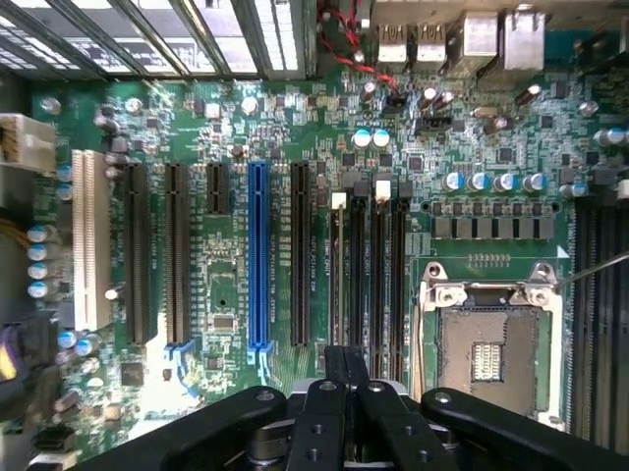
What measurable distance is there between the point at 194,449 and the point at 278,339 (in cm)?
11.8

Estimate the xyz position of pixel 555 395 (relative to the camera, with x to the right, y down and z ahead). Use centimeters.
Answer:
(12.5, 8.1, 19.7)

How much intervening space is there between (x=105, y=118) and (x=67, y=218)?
2.11 inches

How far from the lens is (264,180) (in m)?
0.187

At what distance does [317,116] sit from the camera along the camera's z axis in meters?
0.194

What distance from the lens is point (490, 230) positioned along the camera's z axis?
0.624 ft

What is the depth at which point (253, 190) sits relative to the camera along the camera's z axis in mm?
188

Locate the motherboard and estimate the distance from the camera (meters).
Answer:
[226, 138], 0.194 meters

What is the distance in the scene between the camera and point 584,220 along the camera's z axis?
0.193 m

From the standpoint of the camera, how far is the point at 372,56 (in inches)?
7.31

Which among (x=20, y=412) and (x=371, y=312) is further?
(x=371, y=312)

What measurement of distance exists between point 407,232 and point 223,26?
123mm

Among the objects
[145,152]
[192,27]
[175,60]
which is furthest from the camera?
[145,152]

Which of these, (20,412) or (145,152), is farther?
(145,152)

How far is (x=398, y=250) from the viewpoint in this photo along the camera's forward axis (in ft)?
0.632

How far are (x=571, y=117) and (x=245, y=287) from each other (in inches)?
7.35

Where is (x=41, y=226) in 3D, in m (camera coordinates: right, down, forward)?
(-0.134, -0.007, 0.189)

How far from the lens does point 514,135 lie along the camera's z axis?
19.4cm
